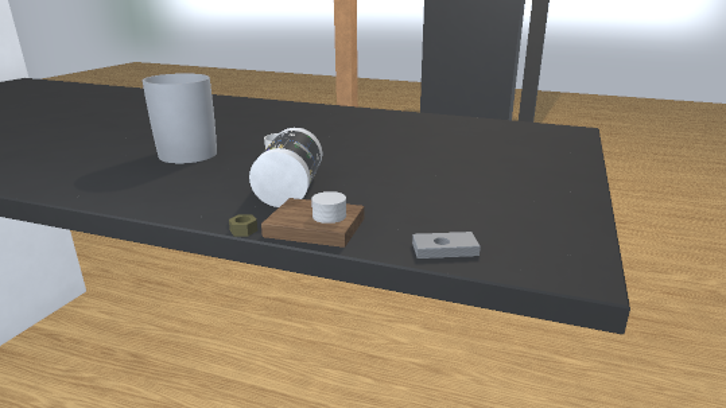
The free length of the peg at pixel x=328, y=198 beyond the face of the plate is 2.1 centimeters.
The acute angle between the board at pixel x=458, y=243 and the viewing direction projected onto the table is 86 degrees.
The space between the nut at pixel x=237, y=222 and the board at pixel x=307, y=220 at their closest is 1.1 centimeters.
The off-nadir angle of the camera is 67 degrees.
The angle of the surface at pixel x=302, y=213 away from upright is 90 degrees.
